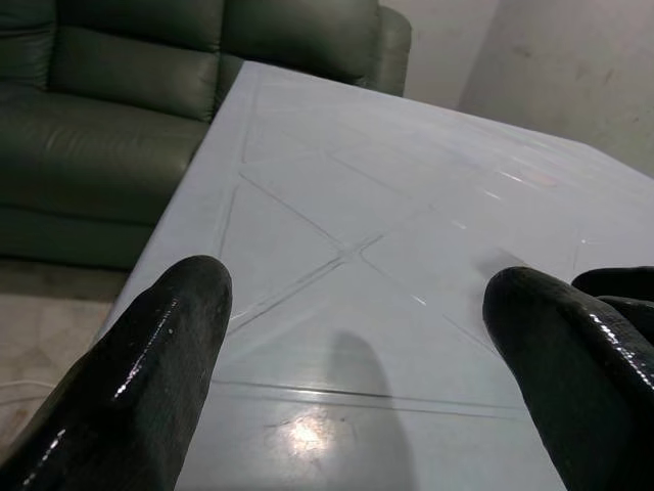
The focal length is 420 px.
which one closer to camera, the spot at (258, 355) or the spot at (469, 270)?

the spot at (258, 355)

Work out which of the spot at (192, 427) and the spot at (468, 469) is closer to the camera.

the spot at (192, 427)

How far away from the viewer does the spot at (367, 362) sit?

0.159 m

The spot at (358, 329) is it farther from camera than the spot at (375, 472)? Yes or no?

yes

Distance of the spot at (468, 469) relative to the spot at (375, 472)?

0.032 m

